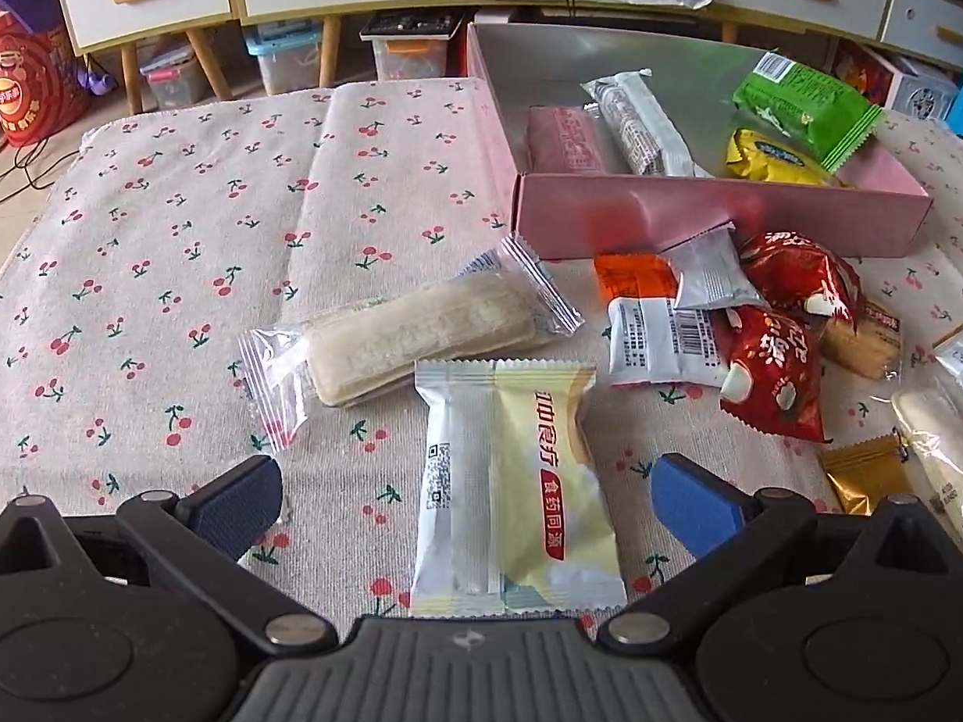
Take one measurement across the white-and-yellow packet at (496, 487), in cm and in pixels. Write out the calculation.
Physical span ≈ 5.5 cm
Edges: (422, 490), (599, 484)
Span in pixels = √((599 - 422)² + (490 - 484)²) = 177 px
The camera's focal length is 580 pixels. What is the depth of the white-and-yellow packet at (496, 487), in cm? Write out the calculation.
Distance = focal length × physical span / span in pixels = 580 × 5.5 / 177 = 18.0 cm
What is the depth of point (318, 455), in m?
0.191
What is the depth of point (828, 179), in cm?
28.2
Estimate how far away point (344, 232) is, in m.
0.272
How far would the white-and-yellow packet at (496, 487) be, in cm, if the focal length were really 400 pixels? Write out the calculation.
Distance = focal length × physical span / span in pixels = 400 × 5.5 / 177 = 12.4 cm
